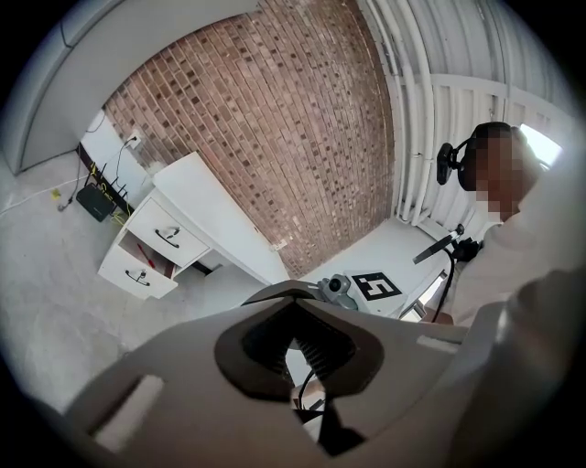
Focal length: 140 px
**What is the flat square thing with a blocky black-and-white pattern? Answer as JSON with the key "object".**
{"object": "printed visual marker"}

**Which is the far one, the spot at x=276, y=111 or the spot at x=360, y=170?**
Looks like the spot at x=360, y=170.

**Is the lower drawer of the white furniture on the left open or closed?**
The lower drawer is open.

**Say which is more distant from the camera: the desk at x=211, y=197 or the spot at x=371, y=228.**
the spot at x=371, y=228

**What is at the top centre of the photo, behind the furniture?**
It is a brick wall.

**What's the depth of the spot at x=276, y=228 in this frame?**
The depth is 4.4 feet.

